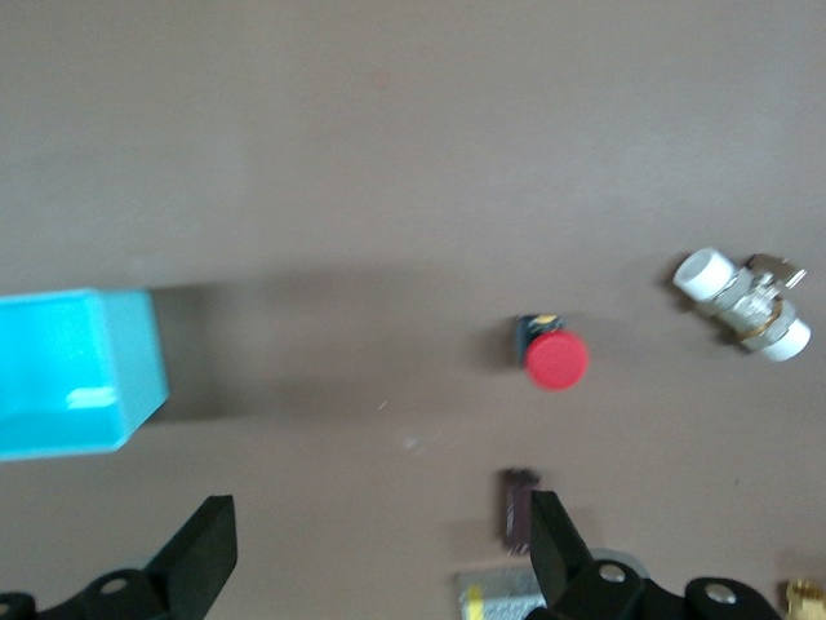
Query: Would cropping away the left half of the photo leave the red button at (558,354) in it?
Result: Yes
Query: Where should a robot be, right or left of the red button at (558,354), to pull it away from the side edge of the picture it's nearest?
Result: Left
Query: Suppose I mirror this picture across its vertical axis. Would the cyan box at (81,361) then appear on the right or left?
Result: Right
